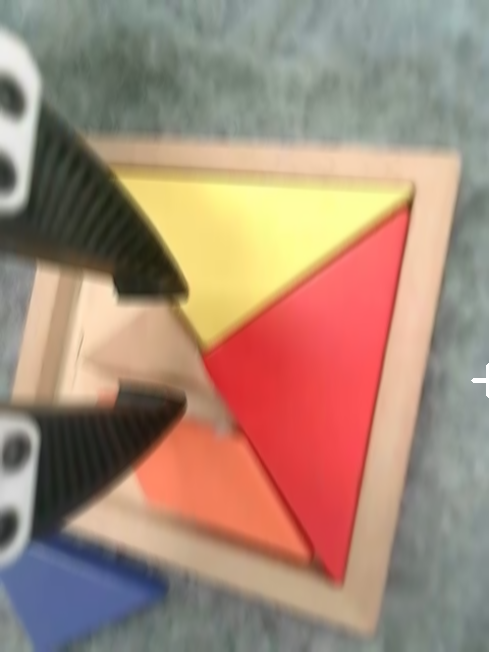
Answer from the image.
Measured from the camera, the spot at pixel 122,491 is 14 centimetres away.
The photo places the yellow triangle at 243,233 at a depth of 14 centimetres.
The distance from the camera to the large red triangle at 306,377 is 13 centimetres.
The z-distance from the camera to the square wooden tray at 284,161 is 14 centimetres.
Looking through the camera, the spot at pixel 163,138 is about 16 centimetres away.
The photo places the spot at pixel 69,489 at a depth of 9 centimetres.
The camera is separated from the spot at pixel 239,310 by 13 centimetres.
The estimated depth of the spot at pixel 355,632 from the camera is 12 centimetres.
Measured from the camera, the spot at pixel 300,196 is 13 centimetres away.
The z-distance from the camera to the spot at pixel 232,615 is 13 centimetres.
